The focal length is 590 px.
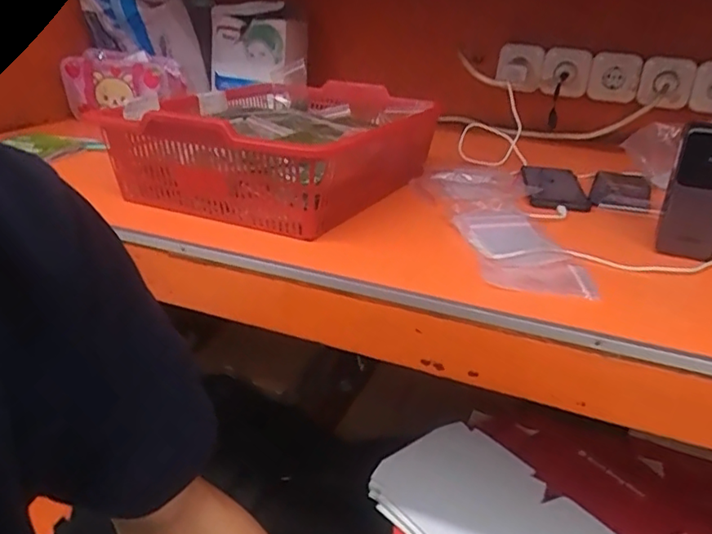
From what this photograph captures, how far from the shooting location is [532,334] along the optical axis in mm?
463

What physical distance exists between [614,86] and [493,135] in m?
0.313

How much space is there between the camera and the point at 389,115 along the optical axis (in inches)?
33.05

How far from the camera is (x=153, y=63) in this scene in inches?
41.46

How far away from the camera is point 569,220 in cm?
77.0

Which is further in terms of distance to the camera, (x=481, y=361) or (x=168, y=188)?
(x=168, y=188)

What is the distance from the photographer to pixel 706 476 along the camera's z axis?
1.003 m

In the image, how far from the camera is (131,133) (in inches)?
25.52

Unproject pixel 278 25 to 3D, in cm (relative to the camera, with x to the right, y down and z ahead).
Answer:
(-15.7, -48.5, 119.1)

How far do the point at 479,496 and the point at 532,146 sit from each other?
0.654 metres

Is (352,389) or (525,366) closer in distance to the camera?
(525,366)

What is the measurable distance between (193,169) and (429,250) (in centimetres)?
31.4

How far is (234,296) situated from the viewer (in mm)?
579

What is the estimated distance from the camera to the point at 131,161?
672 mm

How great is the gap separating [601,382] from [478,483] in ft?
1.252

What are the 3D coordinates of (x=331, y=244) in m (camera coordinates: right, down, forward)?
(-0.038, -0.034, 0.894)

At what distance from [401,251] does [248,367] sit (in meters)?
0.598

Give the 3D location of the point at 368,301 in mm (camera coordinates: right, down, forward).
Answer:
(11, 30, 515)

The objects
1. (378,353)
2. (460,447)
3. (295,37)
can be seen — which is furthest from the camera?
(295,37)

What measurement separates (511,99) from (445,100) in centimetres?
14.2

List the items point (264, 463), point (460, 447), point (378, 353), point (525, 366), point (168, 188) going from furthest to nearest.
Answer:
point (264, 463) > point (460, 447) > point (168, 188) > point (378, 353) > point (525, 366)

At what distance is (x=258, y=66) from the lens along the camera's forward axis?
3.948ft

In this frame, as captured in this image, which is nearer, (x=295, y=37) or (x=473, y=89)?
(x=473, y=89)
